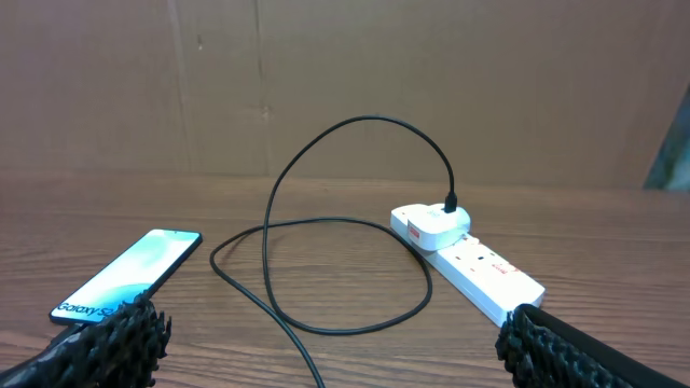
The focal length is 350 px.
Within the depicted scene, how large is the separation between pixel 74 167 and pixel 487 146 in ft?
2.512

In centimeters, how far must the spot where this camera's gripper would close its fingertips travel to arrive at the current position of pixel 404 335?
24.4

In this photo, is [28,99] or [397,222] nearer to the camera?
[397,222]

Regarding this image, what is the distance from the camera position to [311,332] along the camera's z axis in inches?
12.49

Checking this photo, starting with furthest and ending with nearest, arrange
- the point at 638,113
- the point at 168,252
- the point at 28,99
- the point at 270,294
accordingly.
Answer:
the point at 28,99, the point at 638,113, the point at 168,252, the point at 270,294

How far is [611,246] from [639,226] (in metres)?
0.086

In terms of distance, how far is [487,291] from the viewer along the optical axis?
0.331 meters

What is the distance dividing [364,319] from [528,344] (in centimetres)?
25.8

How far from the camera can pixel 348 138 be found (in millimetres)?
600

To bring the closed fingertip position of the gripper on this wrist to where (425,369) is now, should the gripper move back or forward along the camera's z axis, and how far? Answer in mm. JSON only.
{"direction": "forward", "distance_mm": 188}

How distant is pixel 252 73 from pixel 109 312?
0.399 m

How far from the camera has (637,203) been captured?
0.543m

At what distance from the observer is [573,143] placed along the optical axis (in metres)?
0.569

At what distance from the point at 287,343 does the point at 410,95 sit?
0.417 meters

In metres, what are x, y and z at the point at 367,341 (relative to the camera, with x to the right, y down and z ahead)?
(0.022, 0.131, 0.308)

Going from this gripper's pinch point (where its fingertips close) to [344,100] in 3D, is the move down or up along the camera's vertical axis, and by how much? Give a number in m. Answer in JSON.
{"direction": "up", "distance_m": 0.186}

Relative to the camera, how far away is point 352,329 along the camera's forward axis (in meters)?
0.317

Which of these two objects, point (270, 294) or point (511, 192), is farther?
point (511, 192)

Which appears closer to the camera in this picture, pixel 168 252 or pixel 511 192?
pixel 168 252

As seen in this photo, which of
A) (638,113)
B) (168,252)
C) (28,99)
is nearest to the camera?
(168,252)

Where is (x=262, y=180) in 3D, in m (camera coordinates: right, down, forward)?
(-0.141, -0.022, 0.623)

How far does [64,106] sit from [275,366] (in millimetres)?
632

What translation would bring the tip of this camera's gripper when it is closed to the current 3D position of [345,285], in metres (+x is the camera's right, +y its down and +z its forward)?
(0.004, 0.064, 0.280)

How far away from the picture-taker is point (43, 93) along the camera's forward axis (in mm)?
615

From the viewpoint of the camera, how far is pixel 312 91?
1.882ft

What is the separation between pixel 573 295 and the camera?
357mm

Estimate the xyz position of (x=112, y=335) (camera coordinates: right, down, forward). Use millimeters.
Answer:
(-48, 30, 73)
